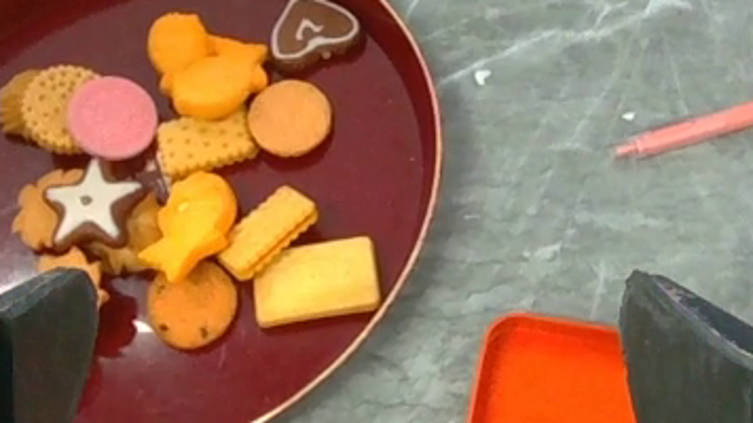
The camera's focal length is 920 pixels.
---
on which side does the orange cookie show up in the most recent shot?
left
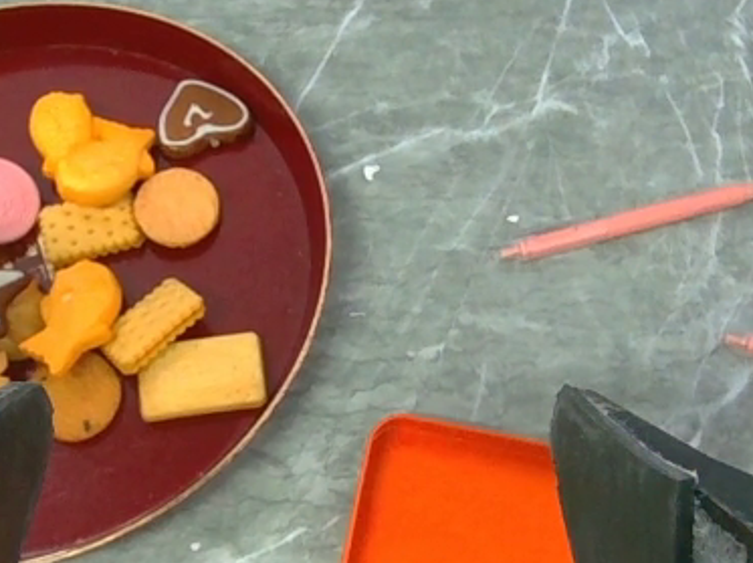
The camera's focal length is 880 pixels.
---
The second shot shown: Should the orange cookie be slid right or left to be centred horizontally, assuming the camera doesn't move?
right
